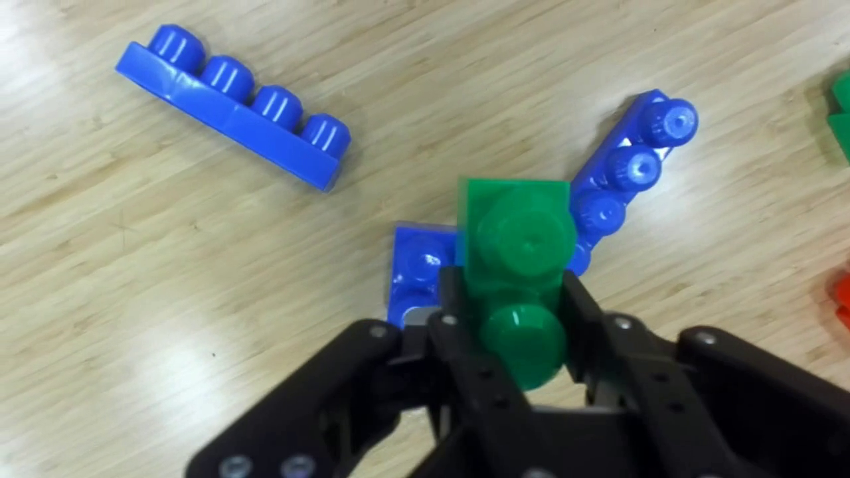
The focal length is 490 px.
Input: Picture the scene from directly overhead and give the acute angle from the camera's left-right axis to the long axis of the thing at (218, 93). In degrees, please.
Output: 30
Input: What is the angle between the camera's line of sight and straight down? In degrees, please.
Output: 8
